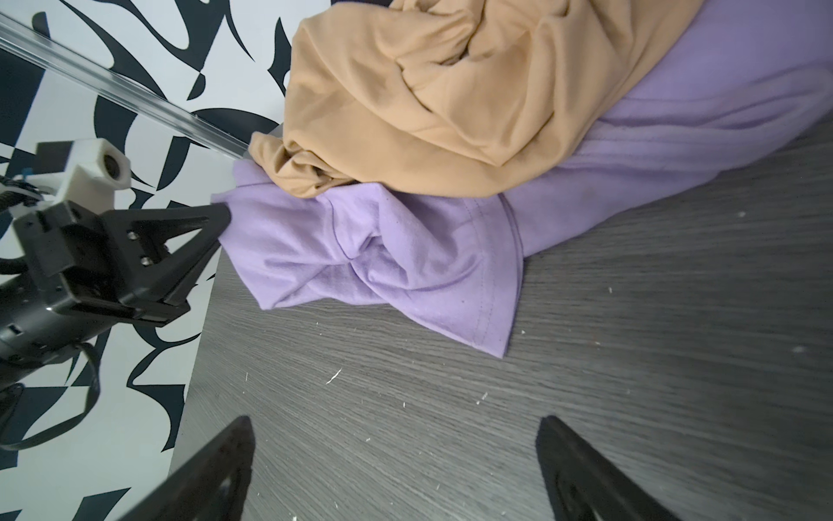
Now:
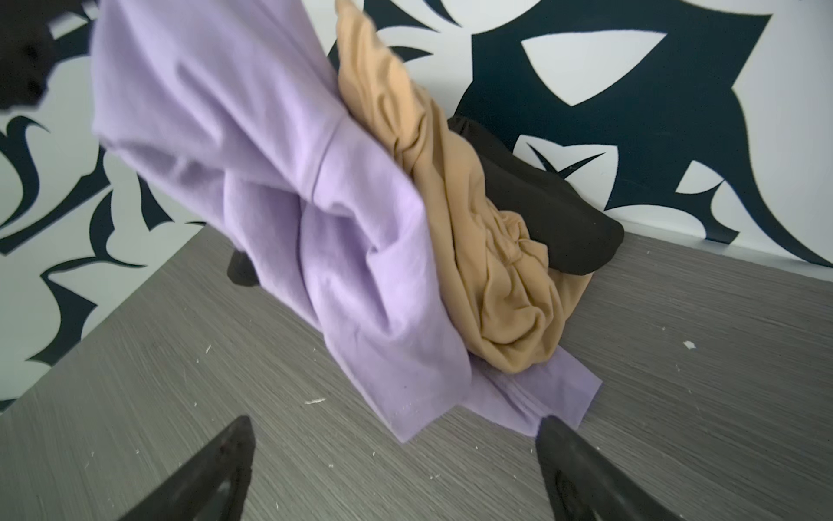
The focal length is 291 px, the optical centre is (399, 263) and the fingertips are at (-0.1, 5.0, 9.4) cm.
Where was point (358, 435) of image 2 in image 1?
[382, 392]
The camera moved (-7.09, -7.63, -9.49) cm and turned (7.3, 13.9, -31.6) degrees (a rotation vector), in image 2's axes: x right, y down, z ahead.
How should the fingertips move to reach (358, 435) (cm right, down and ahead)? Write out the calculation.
Match in image 1: (382, 392)
Lens distortion: small
With the camera's turn undone = (382, 392) rotated by (-7.3, -13.9, 31.6) degrees = (221, 396)
Disparity in x = 221 − 358 = -137 px
Pixels from centre = 221 − 399 = -178 px
Depth = (focal length × move right − pixels from centre × move ahead) / disparity = (291 × (-7.09) − (-178) × (-9.49)) / (-137) = (-2063.19 − 1689.22) / (-137) = -3752.41 / (-137) = 27.4 cm
Right of the camera ≈ -3.8 cm
Down from the camera ≈ 15.2 cm
Offset = (right, down, depth) − fingertips = (-3.8, 15.2, 27.4) − (-0.1, 5.0, 9.4) = (-3.7, 10.2, 18.0) cm
Would the fingertips close on that exact spot? no
